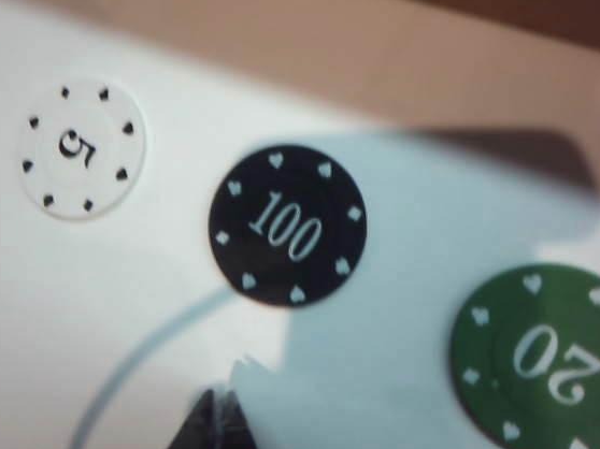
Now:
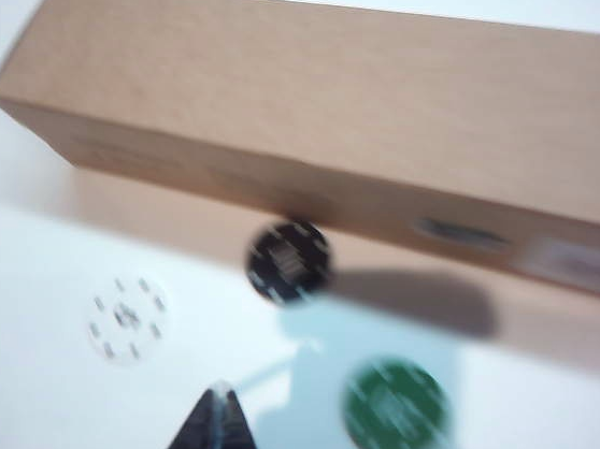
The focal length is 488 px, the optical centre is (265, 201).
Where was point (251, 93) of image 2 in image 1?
out of view
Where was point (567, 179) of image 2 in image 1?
out of view
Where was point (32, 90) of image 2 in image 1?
out of view
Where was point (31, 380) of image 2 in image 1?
out of view
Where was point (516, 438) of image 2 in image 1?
out of view
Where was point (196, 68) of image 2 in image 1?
out of view
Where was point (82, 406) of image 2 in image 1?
[11, 271]
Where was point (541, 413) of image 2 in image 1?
out of view
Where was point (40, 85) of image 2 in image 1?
out of view
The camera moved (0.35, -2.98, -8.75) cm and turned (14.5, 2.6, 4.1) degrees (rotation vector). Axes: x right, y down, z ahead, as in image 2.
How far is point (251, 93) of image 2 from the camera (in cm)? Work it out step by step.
Match in image 1: out of view, so can't triangulate
Depth: about 16.7 cm
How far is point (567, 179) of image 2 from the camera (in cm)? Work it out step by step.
Match in image 1: out of view, so can't triangulate
Depth: about 13.4 cm
